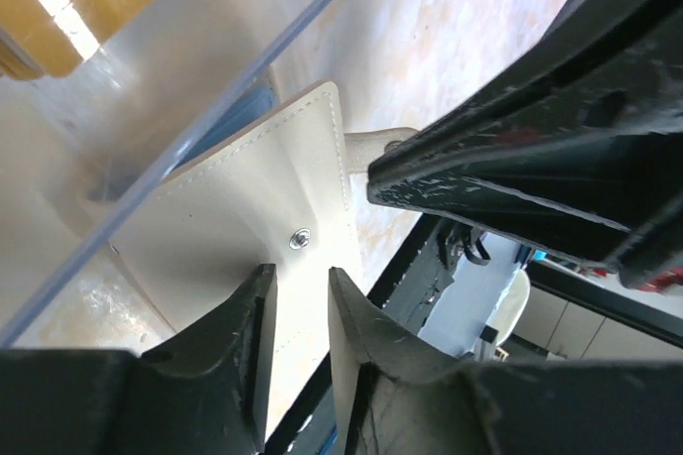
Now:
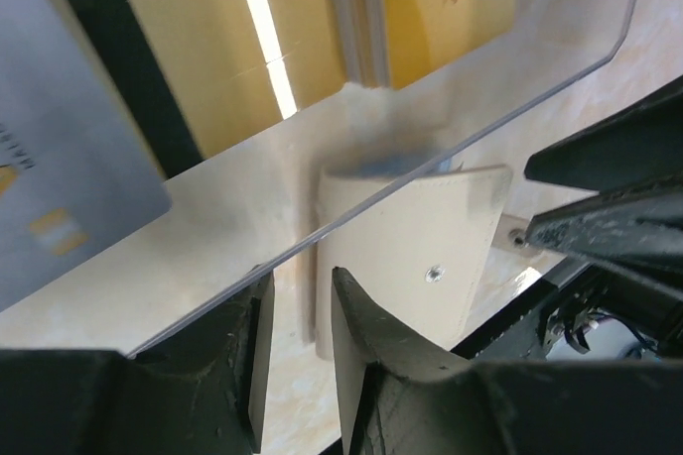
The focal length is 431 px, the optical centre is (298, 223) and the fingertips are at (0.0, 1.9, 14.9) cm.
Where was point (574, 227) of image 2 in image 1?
[404, 187]
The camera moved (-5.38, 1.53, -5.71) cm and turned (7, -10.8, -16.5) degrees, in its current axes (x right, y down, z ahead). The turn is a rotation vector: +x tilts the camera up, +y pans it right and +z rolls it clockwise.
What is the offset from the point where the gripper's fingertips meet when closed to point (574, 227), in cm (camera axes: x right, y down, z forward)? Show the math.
Match in image 1: (404, 187)
Lens distortion: small
Without the rotation = (404, 187) rotated by (-7, 10.8, 16.5) degrees = (493, 285)
Shift in x = 493 - 574 = -81 px
Pixels from centre = 493 - 298 = 195 px
Depth = (focal length · move right - pixels from centre · move ahead) / shift = (431 · (-5.38) - 195 · (-5.71)) / (-81) = (-2318.78 - (-1113.45)) / (-81) = -1205.33 / (-81) = 14.9 cm
Right of the camera ≈ 9.7 cm
Down from the camera ≈ 0.2 cm
Offset = (right, down, depth) - fingertips = (9.7, 0.2, 14.9) - (0.0, 1.9, 14.9) = (9.7, -1.7, 0.0) cm
Would the fingertips close on that exact spot? no
